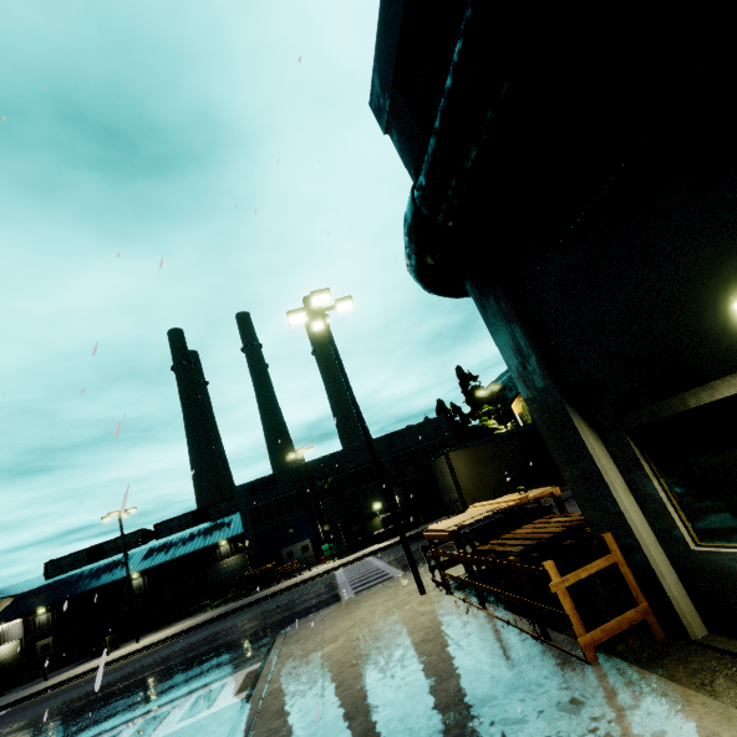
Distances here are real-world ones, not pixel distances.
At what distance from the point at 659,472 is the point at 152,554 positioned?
5034 centimetres

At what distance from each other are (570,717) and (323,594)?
62.0 feet

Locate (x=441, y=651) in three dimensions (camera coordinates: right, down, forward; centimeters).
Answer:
(130, 504, 705)

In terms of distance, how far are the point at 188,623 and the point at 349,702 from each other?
3083 cm

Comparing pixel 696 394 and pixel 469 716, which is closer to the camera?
pixel 696 394

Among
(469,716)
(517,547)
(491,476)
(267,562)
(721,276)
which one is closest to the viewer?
(721,276)

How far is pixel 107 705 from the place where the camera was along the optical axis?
48.4 ft

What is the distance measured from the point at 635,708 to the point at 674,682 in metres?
0.53

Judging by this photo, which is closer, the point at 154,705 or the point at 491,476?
the point at 154,705

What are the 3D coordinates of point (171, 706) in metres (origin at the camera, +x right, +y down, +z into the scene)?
(-5.57, 9.57, 11.37)

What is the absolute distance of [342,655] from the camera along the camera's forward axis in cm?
896

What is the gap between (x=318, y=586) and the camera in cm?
2425

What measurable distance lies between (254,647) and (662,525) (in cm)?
1488

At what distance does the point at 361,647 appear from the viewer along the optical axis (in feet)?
29.4

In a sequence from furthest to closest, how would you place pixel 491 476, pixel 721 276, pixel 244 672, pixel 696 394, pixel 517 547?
pixel 491 476, pixel 244 672, pixel 517 547, pixel 696 394, pixel 721 276

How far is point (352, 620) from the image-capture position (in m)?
11.7

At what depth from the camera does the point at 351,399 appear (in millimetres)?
13380

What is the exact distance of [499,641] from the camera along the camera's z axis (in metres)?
6.52

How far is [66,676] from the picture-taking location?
88.2 ft

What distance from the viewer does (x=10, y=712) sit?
22.6 m

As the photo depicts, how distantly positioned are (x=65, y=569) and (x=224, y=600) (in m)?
25.1

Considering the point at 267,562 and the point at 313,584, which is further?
the point at 267,562

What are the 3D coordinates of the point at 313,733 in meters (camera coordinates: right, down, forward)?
(-0.82, 5.46, 5.96)
